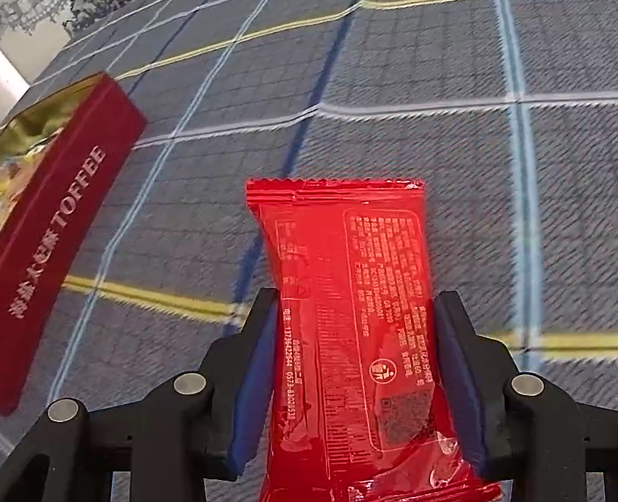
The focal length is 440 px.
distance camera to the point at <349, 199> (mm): 132
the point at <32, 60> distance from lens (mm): 916
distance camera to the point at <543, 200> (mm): 138
